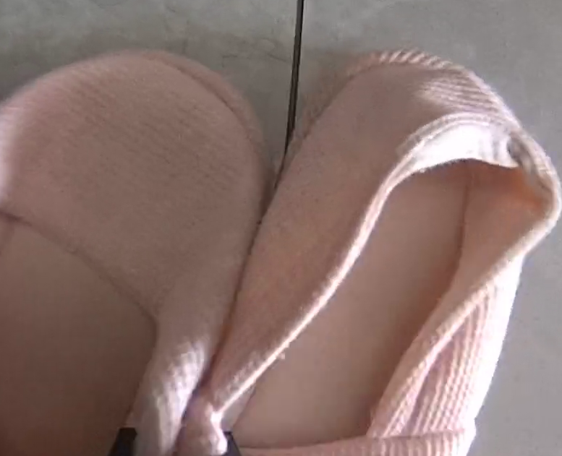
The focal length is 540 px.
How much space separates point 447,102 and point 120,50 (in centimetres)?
10.6

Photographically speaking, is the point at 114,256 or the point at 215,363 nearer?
the point at 215,363

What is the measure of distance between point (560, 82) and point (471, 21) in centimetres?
4.2

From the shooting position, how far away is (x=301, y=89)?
17.5cm

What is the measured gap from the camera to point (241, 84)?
0.174 meters

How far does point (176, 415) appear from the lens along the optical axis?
114 millimetres

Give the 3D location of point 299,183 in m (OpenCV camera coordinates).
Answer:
(0.005, -0.011, 0.135)

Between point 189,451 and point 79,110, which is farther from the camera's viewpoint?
point 79,110

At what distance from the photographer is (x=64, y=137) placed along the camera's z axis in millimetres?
145

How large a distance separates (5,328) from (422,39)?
6.91 inches

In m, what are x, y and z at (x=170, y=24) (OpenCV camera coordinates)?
(-0.035, -0.070, 0.172)

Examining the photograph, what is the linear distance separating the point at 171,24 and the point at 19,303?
0.107 metres

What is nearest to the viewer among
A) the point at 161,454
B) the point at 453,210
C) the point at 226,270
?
the point at 161,454

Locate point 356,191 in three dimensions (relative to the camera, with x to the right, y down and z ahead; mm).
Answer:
(18, -9, 127)

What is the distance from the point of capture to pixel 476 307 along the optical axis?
0.140 m

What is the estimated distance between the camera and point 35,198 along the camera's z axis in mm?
145

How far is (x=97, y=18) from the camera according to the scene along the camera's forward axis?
0.171 m

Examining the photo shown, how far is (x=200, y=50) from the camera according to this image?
0.567 ft

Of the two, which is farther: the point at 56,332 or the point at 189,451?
the point at 56,332

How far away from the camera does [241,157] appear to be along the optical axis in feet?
0.485

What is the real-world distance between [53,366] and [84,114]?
8.1 centimetres

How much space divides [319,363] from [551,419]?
104 mm

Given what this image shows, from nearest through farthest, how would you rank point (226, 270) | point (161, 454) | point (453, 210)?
point (161, 454) < point (226, 270) < point (453, 210)
